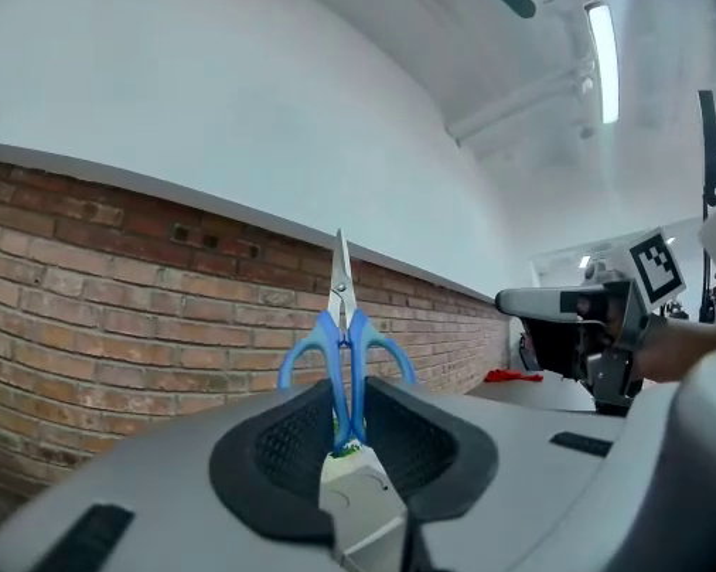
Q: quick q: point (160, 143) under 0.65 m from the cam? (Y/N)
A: Y
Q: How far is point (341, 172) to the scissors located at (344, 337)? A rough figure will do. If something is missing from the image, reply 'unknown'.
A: 0.63 m
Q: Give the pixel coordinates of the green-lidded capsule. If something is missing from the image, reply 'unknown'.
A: unknown
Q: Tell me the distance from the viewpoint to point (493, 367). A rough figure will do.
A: 1.80 m
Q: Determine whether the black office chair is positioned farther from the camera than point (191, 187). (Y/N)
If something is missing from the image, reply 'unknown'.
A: unknown
